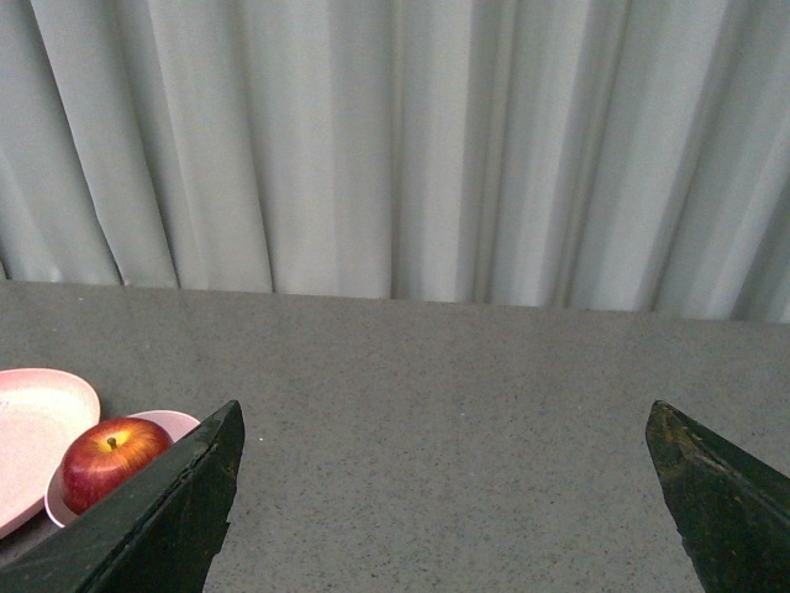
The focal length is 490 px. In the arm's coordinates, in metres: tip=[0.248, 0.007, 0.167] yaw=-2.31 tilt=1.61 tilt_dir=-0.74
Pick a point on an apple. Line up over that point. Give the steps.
Apple: at (111, 457)
Going straight down, the gripper lands: below the image
Offset right in the image ~ -0.218 m
Offset up in the image ~ 0.184 m
Image right, in the arm's axes = (cos(yaw), sin(yaw)) = (cos(-2.31), sin(-2.31)) = (-0.674, -0.739)
Image up, in the arm's axes = (-sin(yaw), cos(yaw)) = (0.739, -0.674)
Move = offset right * image right + offset up * image up = -0.218 * (-0.674, -0.739) + 0.184 * (0.739, -0.674) = (0.283, 0.037) m
Goal = tip + move = (0.248, 0.007) + (0.283, 0.037) = (0.531, 0.044) m
Length of the move = sqrt(0.283**2 + 0.037**2) = 0.285 m
Already lined up (within 0.02 m)? 0.285 >= 0.02, so no
